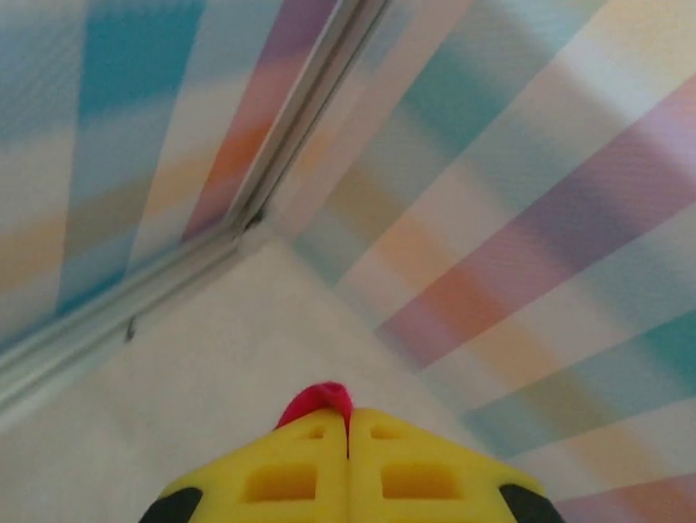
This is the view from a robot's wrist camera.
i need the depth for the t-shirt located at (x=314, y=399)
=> roughly 3.9 inches
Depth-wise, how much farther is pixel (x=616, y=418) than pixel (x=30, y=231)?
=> roughly 7.8 inches
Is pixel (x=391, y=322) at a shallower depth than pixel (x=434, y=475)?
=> no
